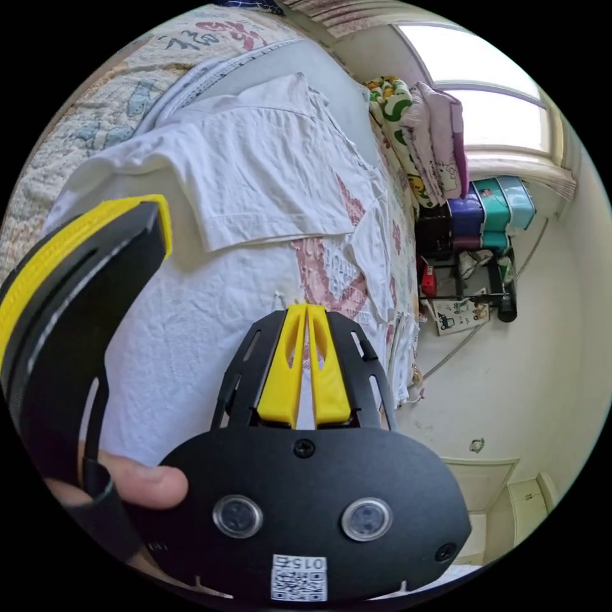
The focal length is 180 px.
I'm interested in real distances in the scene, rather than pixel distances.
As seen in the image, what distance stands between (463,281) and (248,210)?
2614 mm

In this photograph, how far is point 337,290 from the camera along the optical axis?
255mm

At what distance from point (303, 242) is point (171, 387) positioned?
0.609ft

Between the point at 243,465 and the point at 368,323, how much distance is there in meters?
0.35

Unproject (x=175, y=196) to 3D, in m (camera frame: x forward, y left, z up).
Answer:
(0.093, 0.090, 0.081)

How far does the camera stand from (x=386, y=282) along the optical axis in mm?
466

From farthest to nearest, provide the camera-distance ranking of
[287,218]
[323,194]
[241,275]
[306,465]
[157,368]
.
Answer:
[323,194], [287,218], [241,275], [157,368], [306,465]

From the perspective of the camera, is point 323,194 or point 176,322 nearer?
point 176,322

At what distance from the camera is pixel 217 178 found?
11.4 cm

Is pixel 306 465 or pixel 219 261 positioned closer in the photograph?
pixel 306 465

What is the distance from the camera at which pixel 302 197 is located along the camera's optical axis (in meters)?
0.19

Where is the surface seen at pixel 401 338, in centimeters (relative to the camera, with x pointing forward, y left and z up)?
(66.5, -39.7, -11.0)

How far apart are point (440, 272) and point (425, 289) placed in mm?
520

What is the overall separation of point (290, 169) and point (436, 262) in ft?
8.73

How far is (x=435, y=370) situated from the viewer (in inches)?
76.50

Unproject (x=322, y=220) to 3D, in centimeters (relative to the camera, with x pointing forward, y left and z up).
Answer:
(22.2, -2.5, 12.1)

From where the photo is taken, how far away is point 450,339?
192.5cm

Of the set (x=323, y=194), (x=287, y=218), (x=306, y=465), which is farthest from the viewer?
(x=323, y=194)

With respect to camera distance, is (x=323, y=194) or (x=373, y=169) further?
(x=373, y=169)

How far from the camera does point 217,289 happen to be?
12.4cm

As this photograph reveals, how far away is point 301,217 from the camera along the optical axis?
0.19 m

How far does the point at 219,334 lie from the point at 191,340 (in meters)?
0.02

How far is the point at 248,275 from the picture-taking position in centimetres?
14.5
